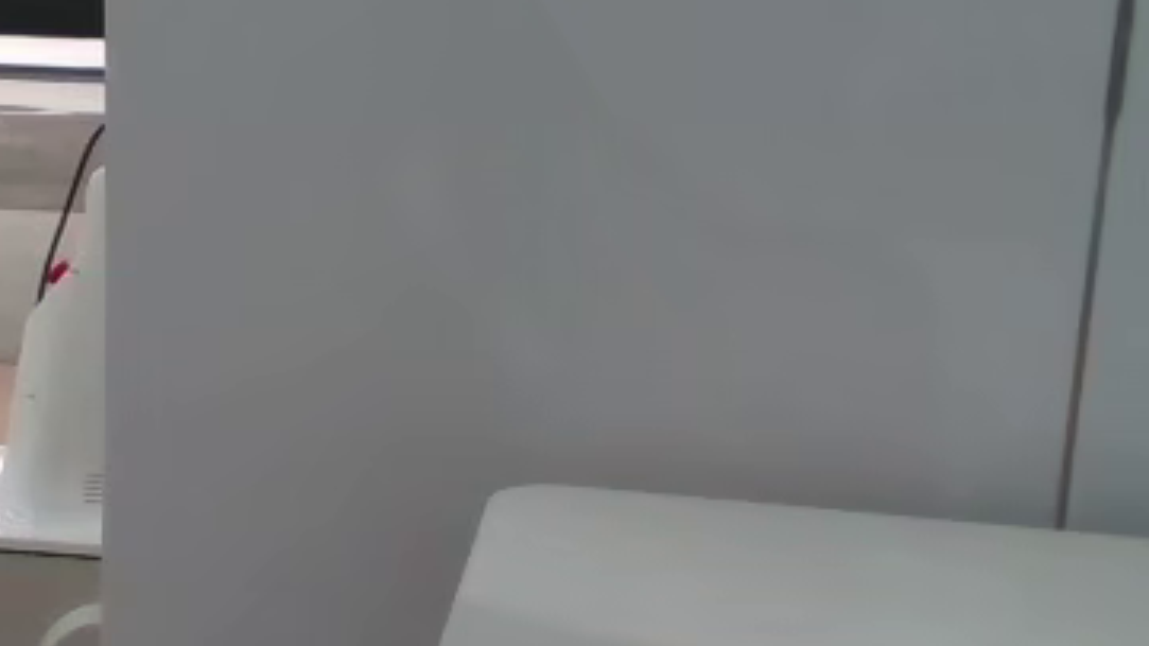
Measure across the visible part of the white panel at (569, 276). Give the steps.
True span ≈ 38.3 cm
Opposite edges: (116, 274), (1083, 279)
Span in pixels = √((1083 - 116)² + (279 - 274)²) = 967 px
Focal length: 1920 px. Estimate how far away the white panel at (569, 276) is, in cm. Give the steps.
Distance = focal length · true span / span in pixels = 1920 · 38.3 / 967 = 76.0 cm
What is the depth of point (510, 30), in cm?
75.5
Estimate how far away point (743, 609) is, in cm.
64.5
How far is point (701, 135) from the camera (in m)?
0.752
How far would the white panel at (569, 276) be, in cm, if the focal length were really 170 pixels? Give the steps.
Distance = focal length · true span / span in pixels = 170 · 38.3 / 967 = 6.7 cm
